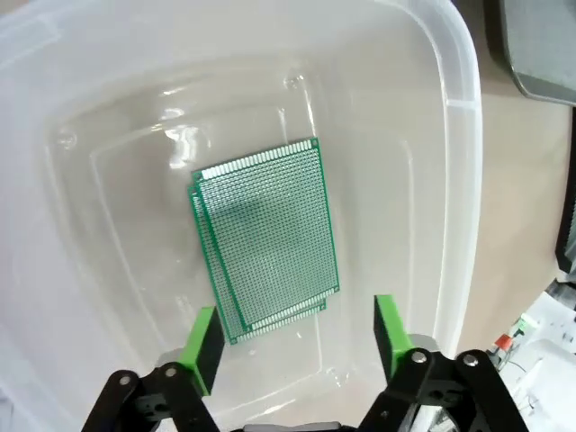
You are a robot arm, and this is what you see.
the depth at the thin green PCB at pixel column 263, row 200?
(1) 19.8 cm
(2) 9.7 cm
1
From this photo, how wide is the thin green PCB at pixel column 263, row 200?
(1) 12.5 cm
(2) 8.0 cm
2
